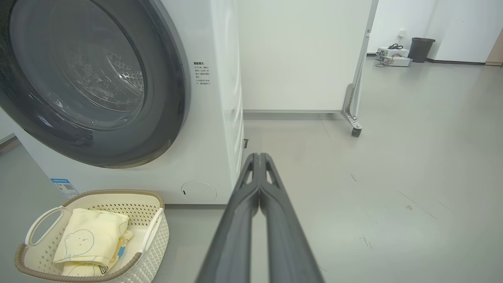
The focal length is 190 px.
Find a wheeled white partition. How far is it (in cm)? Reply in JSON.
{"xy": [306, 55], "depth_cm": 91.9}
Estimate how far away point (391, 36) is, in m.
2.526
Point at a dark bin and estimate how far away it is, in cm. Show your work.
Position in the image: (422, 48)
Opposite edges: (418, 62), (423, 38)
Apparent size = √((423 − 418)² + (62 − 38)²) = 25 px
True size ≈ 27.0 cm
Depth = focal length × true size / apparent size = 190 × 27.0 / 25 = 205.2 cm
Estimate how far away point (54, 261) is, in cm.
42.5
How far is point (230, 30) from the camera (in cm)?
49.2
